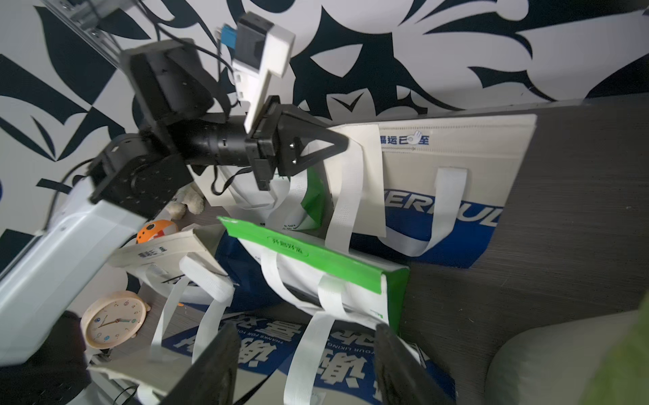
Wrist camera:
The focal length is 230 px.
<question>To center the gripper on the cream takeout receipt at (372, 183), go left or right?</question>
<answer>right</answer>
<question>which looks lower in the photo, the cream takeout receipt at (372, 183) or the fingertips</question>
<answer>the fingertips</answer>
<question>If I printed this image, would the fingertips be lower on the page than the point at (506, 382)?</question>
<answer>no</answer>
